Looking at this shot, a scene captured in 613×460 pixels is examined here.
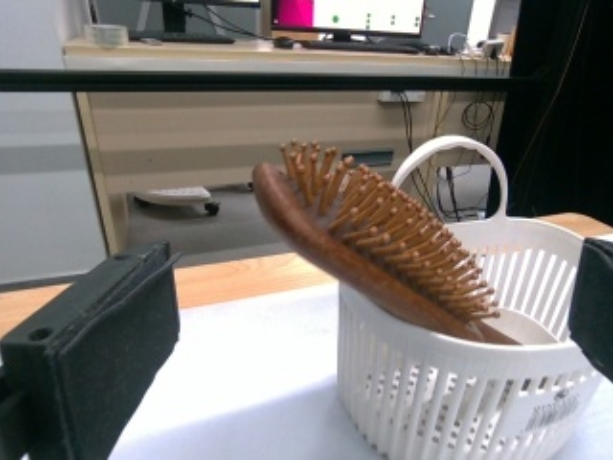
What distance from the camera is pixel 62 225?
1.265 m

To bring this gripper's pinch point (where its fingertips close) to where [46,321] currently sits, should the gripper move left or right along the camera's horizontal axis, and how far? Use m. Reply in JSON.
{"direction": "left", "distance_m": 0.054}

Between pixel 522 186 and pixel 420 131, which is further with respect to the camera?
pixel 420 131

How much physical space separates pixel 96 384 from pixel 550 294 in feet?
0.941

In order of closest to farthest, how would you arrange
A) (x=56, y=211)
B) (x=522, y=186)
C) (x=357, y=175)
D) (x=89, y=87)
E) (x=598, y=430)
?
1. (x=357, y=175)
2. (x=598, y=430)
3. (x=89, y=87)
4. (x=56, y=211)
5. (x=522, y=186)

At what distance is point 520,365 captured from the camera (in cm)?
16.9

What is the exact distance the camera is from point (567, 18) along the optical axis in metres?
1.151

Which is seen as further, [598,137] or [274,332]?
[598,137]

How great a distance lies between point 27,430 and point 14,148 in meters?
1.336

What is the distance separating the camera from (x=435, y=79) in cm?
112.9

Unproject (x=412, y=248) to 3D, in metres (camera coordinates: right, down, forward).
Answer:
(0.043, 0.007, 0.166)

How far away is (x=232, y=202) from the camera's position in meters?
2.044

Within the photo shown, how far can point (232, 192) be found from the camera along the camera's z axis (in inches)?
84.12

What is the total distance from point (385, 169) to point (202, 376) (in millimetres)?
1399

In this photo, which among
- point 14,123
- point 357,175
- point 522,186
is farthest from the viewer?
point 522,186

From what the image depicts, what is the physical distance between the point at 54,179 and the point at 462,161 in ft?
4.677

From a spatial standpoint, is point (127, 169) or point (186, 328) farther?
point (127, 169)

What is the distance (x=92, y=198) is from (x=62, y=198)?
78mm

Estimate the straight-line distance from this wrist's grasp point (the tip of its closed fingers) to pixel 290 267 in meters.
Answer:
0.328

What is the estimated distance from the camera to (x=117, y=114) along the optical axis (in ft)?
3.966

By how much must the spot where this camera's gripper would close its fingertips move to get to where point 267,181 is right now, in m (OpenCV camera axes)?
(-0.030, -0.026, 0.045)

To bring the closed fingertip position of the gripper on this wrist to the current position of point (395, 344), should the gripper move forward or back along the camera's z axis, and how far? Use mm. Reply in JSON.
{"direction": "forward", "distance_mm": 72}

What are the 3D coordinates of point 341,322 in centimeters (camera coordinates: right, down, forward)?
(2.0, 5.2, 23.3)

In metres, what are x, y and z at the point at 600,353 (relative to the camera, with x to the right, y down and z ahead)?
(0.060, 0.025, 0.082)

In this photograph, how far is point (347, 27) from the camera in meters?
1.610

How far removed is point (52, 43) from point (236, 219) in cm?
97.5

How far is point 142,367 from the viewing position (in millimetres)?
77
